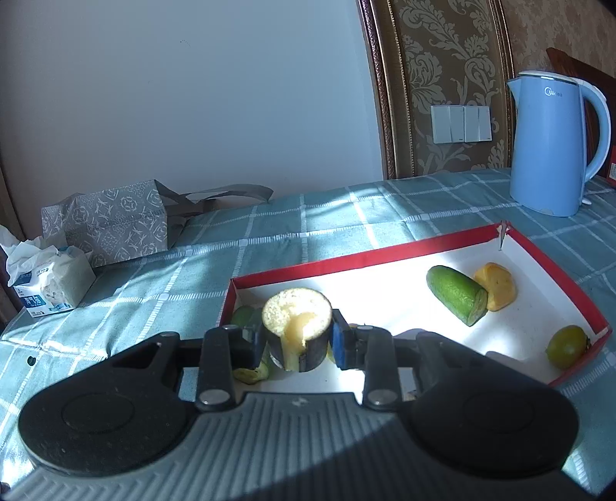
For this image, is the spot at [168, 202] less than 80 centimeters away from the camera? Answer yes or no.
Yes.
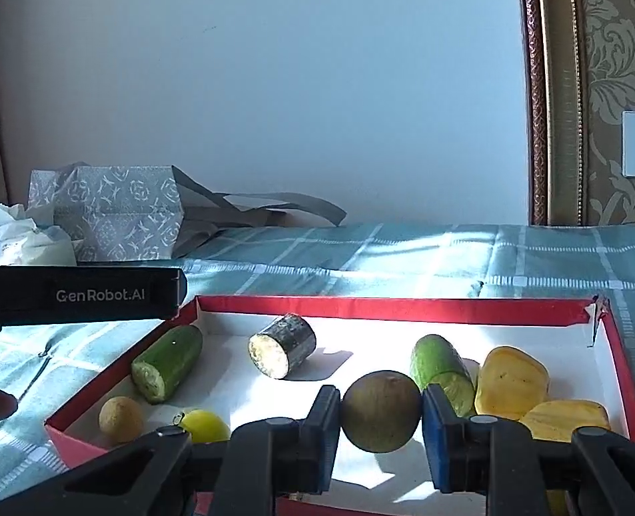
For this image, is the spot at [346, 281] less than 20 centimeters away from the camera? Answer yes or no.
No.
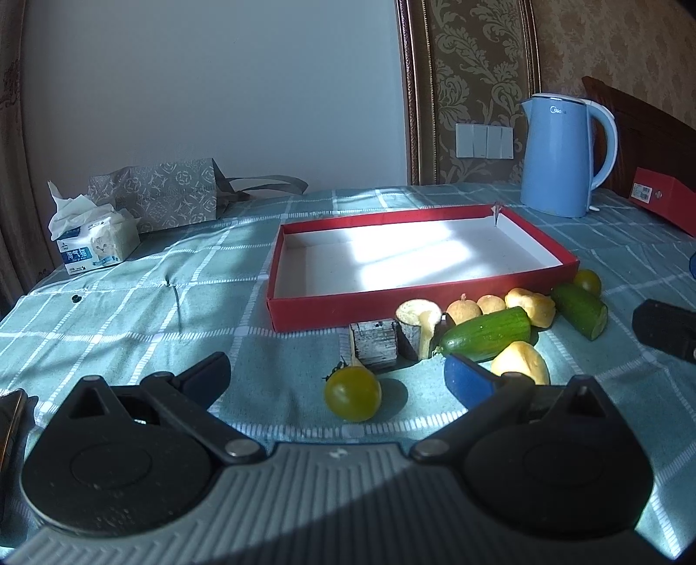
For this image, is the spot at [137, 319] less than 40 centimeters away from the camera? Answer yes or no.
Yes.
